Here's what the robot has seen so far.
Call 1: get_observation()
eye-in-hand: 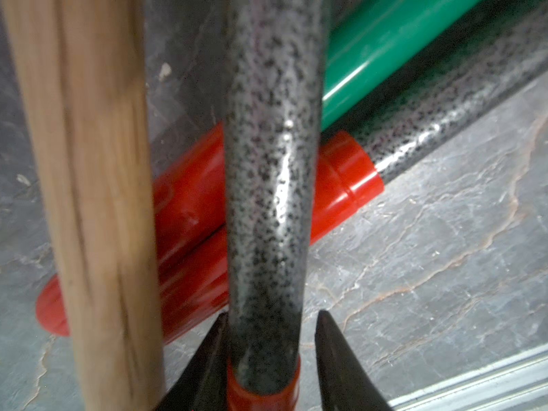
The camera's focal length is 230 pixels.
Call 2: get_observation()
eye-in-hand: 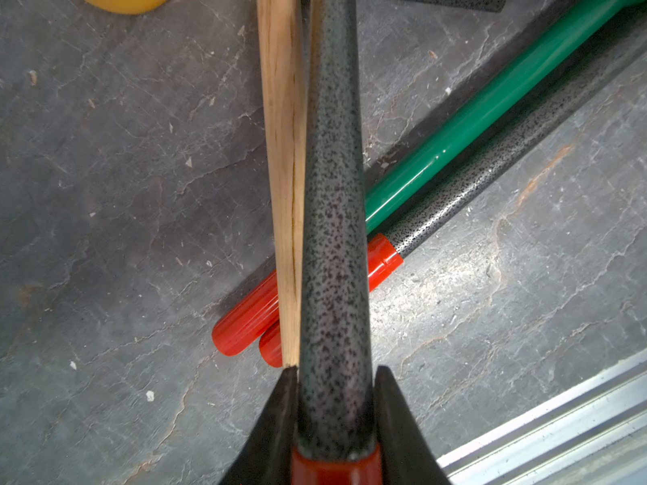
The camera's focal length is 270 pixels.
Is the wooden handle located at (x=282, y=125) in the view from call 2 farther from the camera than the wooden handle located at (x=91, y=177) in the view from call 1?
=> yes
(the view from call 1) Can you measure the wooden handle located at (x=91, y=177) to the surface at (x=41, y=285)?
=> 98 mm
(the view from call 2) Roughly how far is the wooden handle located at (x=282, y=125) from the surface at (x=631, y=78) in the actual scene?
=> 248 mm
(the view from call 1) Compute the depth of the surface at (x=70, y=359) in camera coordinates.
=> 126 mm
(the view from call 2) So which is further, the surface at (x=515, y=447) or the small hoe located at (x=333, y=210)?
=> the surface at (x=515, y=447)
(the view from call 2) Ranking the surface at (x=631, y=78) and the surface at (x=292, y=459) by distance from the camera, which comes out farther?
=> the surface at (x=631, y=78)
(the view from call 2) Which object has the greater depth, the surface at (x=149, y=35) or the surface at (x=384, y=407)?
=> the surface at (x=149, y=35)
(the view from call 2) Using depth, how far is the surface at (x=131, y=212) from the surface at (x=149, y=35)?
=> 112 mm
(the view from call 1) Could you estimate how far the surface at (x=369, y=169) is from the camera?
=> 70 mm
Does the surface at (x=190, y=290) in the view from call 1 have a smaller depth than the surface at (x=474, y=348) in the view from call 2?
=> yes
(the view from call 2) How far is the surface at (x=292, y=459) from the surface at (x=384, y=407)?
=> 25 mm
